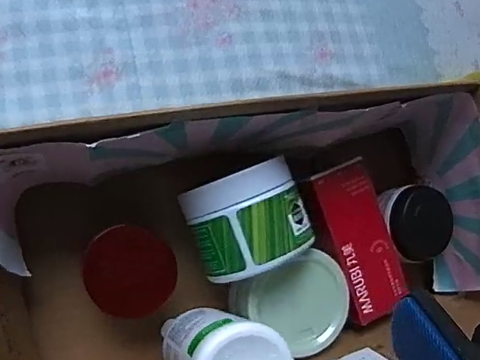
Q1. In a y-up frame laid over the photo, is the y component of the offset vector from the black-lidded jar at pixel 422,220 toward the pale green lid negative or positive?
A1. Negative.

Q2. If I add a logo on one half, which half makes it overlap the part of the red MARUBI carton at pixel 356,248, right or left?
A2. Right.

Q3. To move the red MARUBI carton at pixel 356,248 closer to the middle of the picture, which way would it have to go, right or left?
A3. Left.

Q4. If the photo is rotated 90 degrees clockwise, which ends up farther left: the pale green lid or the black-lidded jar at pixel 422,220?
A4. The pale green lid.

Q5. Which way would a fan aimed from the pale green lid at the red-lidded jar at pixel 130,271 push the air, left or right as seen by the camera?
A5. Left.

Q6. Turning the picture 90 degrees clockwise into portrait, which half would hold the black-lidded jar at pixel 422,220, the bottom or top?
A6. Bottom.

